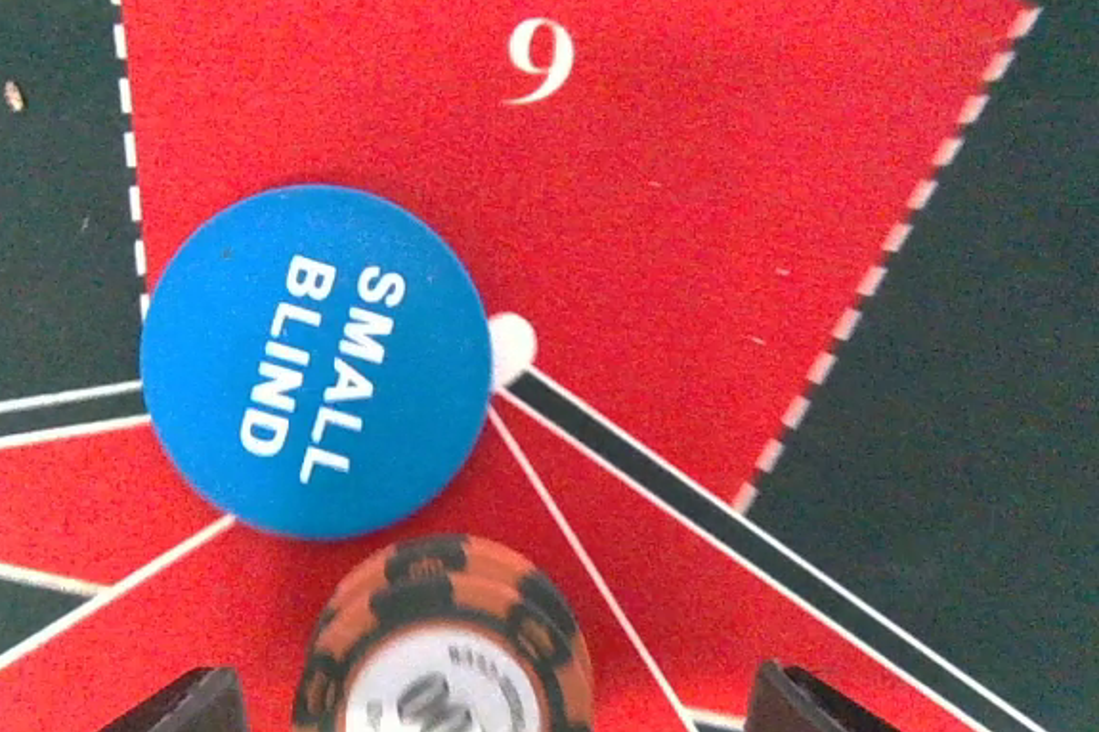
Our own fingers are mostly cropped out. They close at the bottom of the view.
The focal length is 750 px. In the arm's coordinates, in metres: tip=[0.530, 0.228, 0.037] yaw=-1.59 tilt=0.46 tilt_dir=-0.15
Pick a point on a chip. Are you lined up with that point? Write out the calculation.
Chip: at (442, 710)
Where the gripper would land: (495, 709)
Error right in the picture ≈ -0.007 m
Error up in the picture ≈ 0.000 m
Picture right, in the arm's axes = (cos(yaw), sin(yaw)) = (cos(-1.59), sin(-1.59)) = (-0.019, -1.000)
Picture up, in the arm's axes = (-sin(yaw), cos(yaw)) = (1.000, -0.019)
Move = error right * picture right + error up * picture up = -0.007 * (-0.019, -1.000) + 0.000 * (1.000, -0.019) = (0.000, 0.007) m
New position = tip + move = (0.530, 0.228) + (0.000, 0.007) = (0.530, 0.235) m
Distance to move = sqrt(0.000^2 + 0.007^2) = 0.007 m
Lined up (within 0.02 m)? 0.007 < 0.02, so yes
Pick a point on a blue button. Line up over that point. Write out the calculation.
Blue button: at (316, 356)
Where the gripper would land: (495, 709)
Error right in the picture ≈ -0.024 m
Error up in the picture ≈ 0.047 m
Picture right, in the arm's axes = (cos(yaw), sin(yaw)) = (cos(-1.59), sin(-1.59)) = (-0.019, -1.000)
Picture up, in the arm's axes = (-sin(yaw), cos(yaw)) = (1.000, -0.019)
Move = error right * picture right + error up * picture up = -0.024 * (-0.019, -1.000) + 0.047 * (1.000, -0.019) = (0.047, 0.023) m
New position = tip + move = (0.530, 0.228) + (0.047, 0.023) = (0.577, 0.251) m
Distance to move = sqrt(0.047^2 + 0.023^2) = 0.052 m
Already lined up (within 0.02 m)? 0.052 >= 0.02, so no
